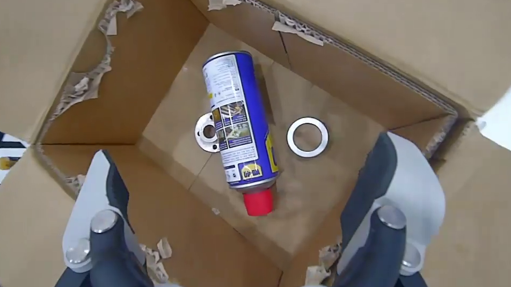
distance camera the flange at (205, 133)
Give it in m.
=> Estimated at 0.371m.
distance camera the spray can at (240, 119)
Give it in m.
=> Estimated at 0.292m.
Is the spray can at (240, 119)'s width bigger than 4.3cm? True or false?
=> true
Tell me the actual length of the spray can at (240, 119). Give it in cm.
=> Probably 19.5cm.
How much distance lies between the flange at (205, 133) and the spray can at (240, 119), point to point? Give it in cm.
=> Around 9.7cm.
